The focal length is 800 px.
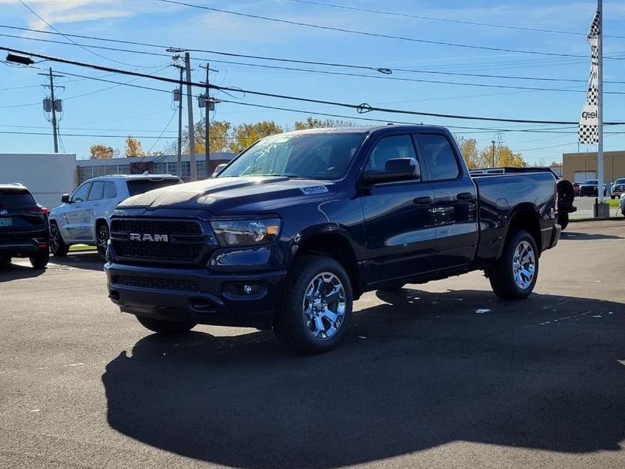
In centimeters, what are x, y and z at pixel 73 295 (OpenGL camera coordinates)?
(-327, -83, -1101)

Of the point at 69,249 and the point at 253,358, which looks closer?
the point at 253,358

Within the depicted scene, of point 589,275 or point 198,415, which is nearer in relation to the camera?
point 198,415

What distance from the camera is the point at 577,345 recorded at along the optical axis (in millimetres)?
7032

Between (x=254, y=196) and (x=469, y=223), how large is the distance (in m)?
3.09

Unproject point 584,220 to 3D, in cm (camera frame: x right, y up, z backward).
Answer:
(1074, 54, -3156)

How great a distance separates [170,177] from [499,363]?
37.7ft

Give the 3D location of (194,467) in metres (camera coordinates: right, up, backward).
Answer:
(-0.62, -1.22, -4.24)

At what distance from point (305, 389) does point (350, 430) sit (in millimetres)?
997

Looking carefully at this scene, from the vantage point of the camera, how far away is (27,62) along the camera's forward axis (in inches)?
940

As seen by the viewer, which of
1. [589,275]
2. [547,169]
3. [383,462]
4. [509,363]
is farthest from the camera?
[589,275]

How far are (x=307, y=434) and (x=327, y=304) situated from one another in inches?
91.1

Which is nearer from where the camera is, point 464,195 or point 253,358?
point 253,358

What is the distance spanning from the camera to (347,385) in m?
5.80

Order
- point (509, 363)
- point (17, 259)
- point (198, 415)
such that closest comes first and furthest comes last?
point (198, 415) → point (509, 363) → point (17, 259)

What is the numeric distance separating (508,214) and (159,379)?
5.01 metres

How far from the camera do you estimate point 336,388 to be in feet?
18.8

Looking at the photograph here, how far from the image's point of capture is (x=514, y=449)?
4.40 meters

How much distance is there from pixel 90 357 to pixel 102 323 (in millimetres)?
1716

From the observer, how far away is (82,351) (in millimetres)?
7141

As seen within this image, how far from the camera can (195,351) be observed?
716cm

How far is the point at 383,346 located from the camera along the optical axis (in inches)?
280

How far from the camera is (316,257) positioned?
22.6 ft
